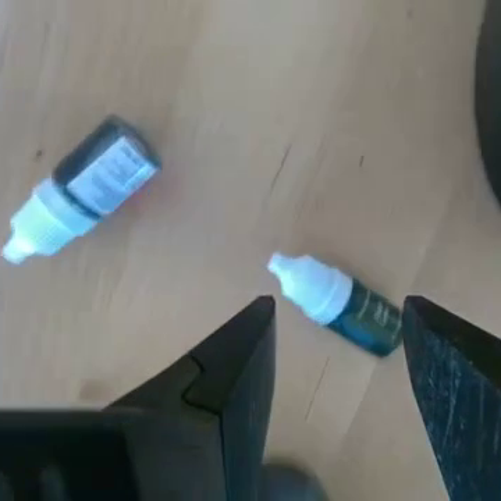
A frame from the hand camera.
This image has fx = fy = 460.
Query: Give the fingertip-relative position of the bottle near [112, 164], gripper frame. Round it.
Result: left 2 inches; up 1 inch; forward 1 inch
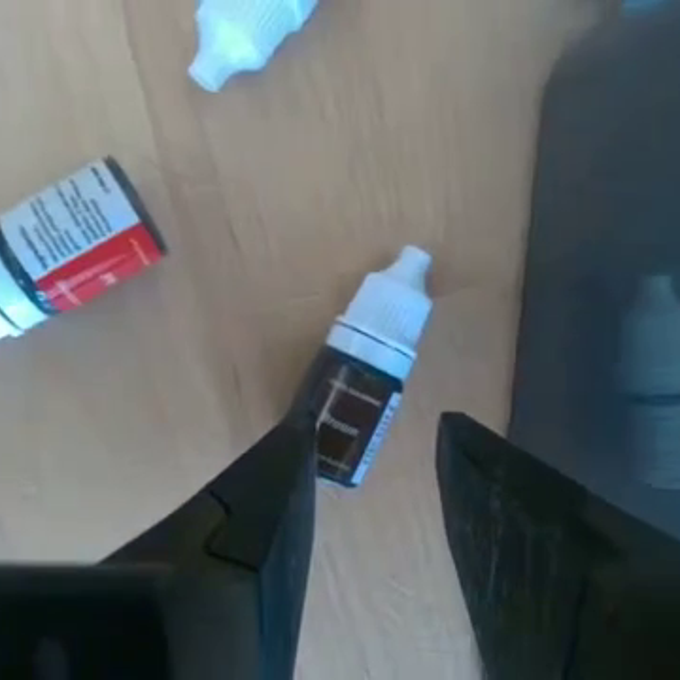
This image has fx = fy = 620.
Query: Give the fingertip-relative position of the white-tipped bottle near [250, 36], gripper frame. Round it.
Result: left 1 inch; up 3 inches; forward 1 inch
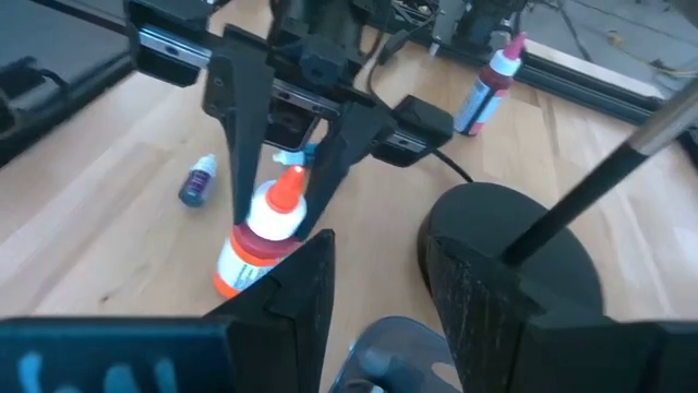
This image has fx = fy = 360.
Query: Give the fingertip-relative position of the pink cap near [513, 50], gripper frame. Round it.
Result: right 6 inches; up 3 inches; forward 11 inches
